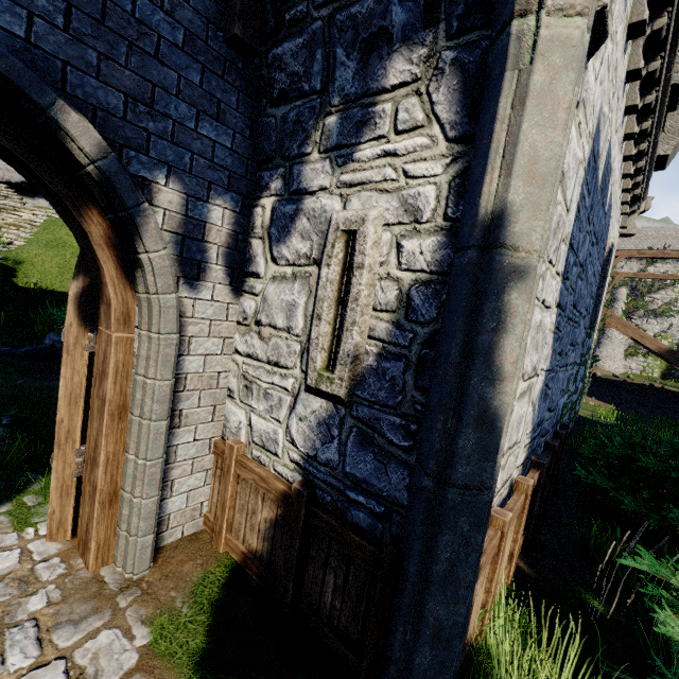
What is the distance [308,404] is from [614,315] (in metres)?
21.5

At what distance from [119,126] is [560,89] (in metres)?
2.96

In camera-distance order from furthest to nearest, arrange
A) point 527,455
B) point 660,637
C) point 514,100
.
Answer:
point 527,455 > point 660,637 > point 514,100

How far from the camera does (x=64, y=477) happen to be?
3219 millimetres

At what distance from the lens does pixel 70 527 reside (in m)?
3.30

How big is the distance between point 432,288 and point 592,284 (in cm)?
762

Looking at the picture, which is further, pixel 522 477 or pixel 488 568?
pixel 522 477

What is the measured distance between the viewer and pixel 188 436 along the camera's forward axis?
348 cm

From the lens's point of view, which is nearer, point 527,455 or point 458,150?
point 458,150

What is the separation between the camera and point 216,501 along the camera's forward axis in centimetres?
371

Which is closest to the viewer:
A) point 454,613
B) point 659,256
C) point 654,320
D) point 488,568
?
point 454,613

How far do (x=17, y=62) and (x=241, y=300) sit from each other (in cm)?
221

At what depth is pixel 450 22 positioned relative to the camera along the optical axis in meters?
2.18

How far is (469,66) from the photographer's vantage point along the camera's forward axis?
2.13 meters

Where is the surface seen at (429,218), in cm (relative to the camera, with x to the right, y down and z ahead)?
(61, -83, 231)

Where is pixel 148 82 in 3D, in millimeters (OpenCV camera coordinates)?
(-1508, -2026, 2674)

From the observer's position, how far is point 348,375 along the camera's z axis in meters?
2.65

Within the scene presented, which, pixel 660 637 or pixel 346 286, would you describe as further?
pixel 660 637

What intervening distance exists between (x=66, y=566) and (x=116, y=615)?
805mm

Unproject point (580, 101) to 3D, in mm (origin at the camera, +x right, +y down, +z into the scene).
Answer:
(2184, -2155, 3072)

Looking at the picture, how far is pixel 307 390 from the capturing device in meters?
2.96

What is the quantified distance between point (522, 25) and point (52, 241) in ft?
52.8

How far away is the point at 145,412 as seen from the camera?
9.55 feet
